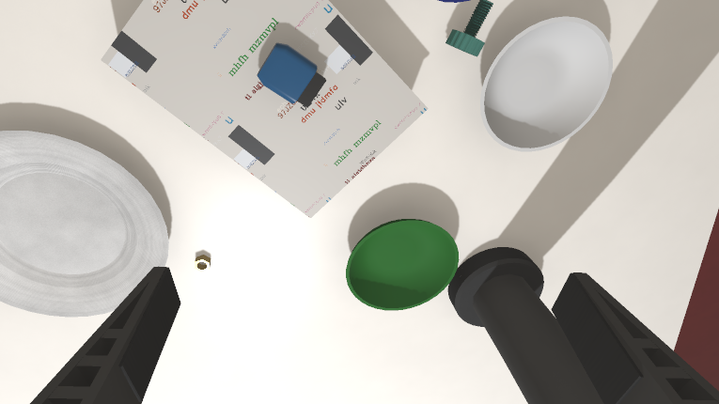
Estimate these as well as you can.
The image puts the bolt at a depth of 10.0 inches.
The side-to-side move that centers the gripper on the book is 3.0 inches left.
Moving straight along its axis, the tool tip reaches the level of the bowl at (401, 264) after 7.2 inches.
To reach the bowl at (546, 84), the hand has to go right.
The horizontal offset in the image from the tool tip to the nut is 4.9 inches left.
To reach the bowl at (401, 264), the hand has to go right.
